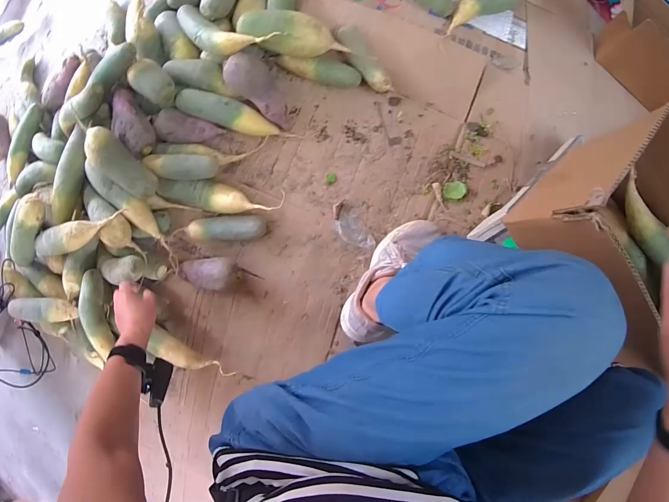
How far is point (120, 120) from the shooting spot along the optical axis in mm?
578

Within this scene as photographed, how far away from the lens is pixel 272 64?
677 millimetres

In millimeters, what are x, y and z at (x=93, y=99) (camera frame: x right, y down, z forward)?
(-446, -271, 526)

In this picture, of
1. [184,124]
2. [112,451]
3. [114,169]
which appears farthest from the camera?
[184,124]

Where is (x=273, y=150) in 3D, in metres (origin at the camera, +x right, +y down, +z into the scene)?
(-0.120, -0.196, 0.694)

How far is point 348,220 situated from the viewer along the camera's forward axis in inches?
27.42

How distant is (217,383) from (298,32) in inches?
27.90

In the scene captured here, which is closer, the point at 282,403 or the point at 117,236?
the point at 282,403

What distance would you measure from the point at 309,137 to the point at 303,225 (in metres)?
0.173

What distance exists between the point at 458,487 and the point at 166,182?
0.686 meters

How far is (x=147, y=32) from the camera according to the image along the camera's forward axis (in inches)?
23.14

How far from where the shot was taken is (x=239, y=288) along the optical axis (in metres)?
0.692

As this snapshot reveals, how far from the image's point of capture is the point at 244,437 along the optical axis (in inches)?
14.74

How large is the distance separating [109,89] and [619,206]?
1026 millimetres

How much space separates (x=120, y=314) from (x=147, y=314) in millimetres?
46

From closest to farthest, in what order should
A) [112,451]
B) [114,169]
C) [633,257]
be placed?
[112,451]
[633,257]
[114,169]

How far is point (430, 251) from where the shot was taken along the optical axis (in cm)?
51.5

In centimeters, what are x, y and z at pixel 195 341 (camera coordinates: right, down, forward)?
(-28.2, 19.0, 70.3)

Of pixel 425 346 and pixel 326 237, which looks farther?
pixel 326 237

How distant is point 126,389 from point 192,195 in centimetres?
40.4

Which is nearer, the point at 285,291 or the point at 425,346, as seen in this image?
the point at 425,346

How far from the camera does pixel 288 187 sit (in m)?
0.692

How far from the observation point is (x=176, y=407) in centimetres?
71.1
